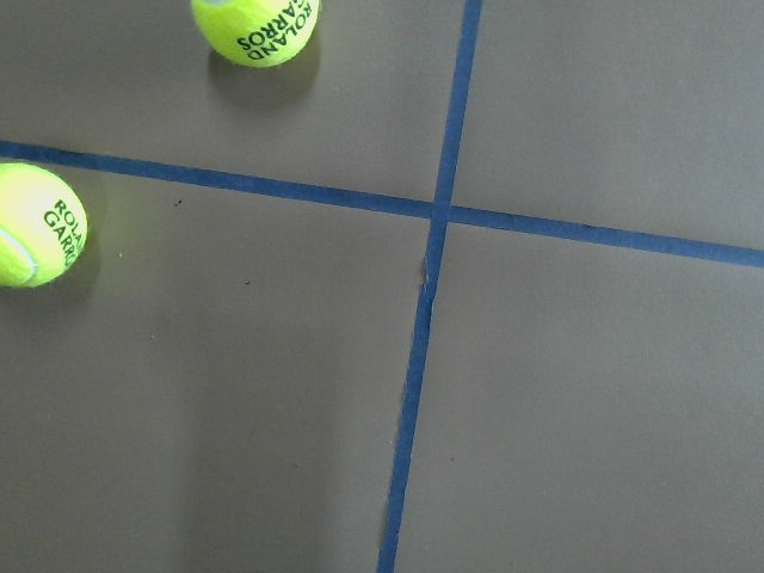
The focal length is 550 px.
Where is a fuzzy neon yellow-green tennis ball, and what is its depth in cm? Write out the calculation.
Location: (43, 221)
Edge pixels: (43, 170), (43, 283)
Size in the image = 283 - 170 = 113 px
True size ≈ 6.2 cm
Distance = focal length × true size / size in the image = 550 × 6.2 / 113 = 30.2 cm
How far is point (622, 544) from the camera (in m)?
0.328
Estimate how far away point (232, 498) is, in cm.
33.7
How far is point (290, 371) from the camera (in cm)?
33.6
